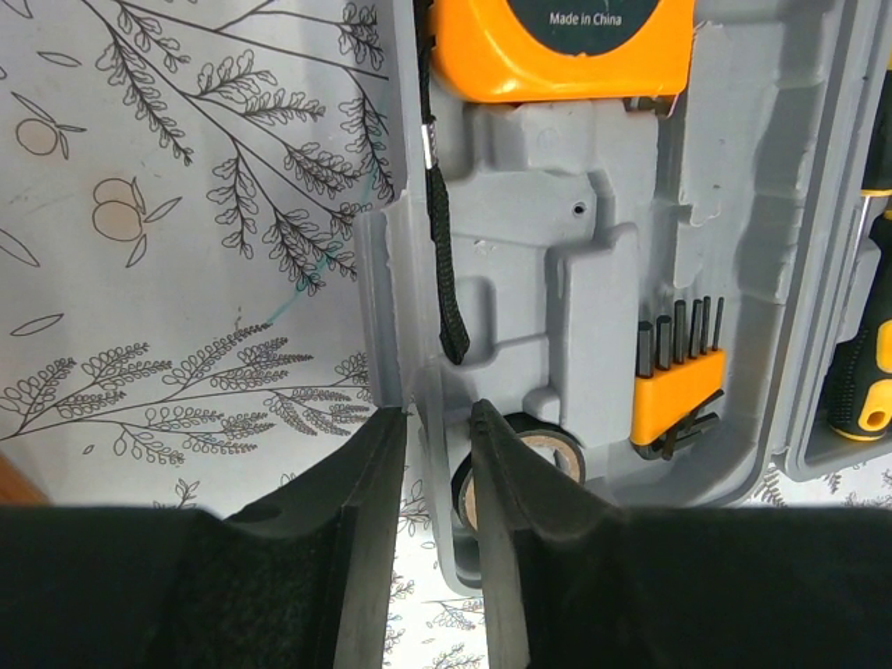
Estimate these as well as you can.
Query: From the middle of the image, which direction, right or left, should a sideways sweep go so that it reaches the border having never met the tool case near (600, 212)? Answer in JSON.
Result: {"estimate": "left"}
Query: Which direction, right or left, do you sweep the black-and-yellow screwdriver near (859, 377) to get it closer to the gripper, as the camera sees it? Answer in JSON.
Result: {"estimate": "left"}
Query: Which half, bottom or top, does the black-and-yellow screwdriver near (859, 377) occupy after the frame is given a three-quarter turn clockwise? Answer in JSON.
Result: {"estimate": "top"}
